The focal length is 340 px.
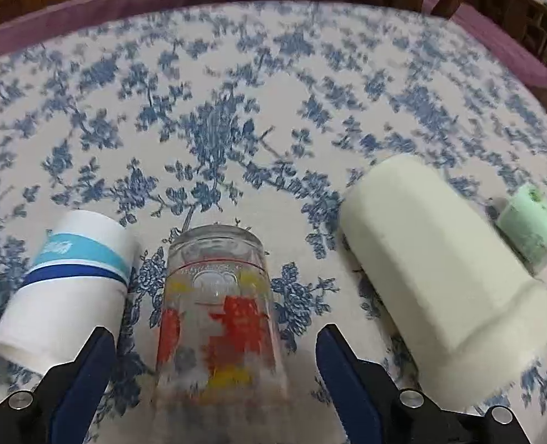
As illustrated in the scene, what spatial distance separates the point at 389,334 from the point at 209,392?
129 mm

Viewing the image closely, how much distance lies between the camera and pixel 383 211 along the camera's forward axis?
0.585 feet

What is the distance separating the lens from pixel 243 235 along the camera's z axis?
0.572 feet

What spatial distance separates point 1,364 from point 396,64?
50.3 cm

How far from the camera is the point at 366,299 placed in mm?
212

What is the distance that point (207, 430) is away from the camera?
156 mm

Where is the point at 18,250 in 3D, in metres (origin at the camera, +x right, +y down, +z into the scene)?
(-0.184, 0.019, 0.198)

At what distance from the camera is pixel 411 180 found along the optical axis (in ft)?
0.582

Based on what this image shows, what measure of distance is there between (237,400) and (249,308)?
1.60 inches

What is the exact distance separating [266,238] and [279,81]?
0.186 m

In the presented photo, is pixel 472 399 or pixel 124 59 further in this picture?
pixel 124 59

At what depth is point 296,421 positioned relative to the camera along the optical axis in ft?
0.546

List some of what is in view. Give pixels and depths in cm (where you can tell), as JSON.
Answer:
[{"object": "cream mug", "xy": [445, 276], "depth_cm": 14.9}, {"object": "green yogurt cup", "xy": [531, 220]}, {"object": "white paper cup", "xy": [66, 293], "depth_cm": 13.3}, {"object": "clear glass cup", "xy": [217, 315]}]

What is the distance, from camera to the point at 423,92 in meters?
0.360

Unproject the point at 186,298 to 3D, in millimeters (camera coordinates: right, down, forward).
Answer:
(-38, 33, 143)

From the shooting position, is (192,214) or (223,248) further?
(192,214)

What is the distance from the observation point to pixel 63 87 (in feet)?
1.001
